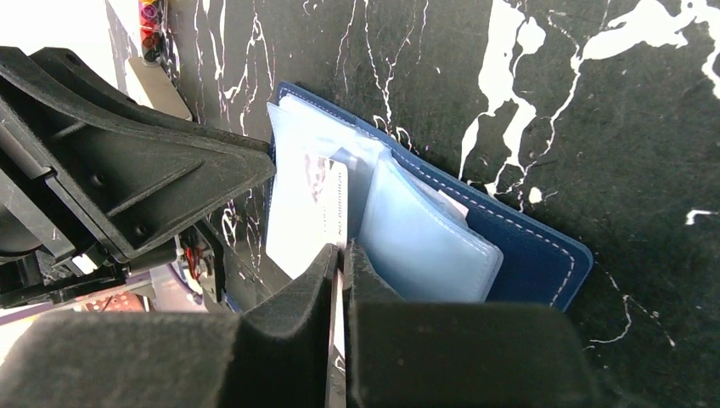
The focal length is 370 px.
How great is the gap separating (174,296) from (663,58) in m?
0.599

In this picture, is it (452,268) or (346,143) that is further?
(346,143)

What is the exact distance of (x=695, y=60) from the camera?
0.247 ft

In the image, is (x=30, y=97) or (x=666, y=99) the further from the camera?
(x=30, y=97)

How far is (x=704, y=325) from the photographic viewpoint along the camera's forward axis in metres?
0.084

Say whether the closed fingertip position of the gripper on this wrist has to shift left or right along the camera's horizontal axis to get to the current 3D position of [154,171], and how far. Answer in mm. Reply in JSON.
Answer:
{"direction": "left", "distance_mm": 91}

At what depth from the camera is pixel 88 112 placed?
0.155 m

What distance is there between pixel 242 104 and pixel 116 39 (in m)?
0.360

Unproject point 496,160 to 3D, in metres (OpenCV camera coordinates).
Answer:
(0.042, -0.015, 0.113)

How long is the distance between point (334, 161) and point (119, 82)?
1.689ft

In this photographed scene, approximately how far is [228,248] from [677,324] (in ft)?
1.004

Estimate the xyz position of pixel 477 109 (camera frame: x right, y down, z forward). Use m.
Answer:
(0.036, -0.031, 0.114)

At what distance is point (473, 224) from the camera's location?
0.117 metres

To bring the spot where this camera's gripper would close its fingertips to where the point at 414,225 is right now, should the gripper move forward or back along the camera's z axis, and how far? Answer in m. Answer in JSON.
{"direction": "back", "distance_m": 0.030}

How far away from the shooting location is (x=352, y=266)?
0.374 feet

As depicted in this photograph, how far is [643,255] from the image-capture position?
0.294 feet

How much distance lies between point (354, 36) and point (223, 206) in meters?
0.202

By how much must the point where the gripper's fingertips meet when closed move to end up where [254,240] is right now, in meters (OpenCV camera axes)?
(-0.070, 0.007, 0.120)

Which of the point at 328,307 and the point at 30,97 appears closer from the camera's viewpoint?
the point at 328,307

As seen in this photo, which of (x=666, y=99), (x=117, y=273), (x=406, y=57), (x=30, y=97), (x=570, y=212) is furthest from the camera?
(x=117, y=273)

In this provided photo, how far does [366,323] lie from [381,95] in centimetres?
12.3

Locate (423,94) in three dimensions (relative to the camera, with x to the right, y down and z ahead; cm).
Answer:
(2.2, -3.9, 12.8)

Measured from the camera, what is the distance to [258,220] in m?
0.256

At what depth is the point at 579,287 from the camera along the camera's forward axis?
100 mm

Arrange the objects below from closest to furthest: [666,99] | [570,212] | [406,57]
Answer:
[666,99]
[570,212]
[406,57]

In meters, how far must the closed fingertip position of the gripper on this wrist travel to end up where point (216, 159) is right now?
0.083

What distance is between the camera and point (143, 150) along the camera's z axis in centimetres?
17.2
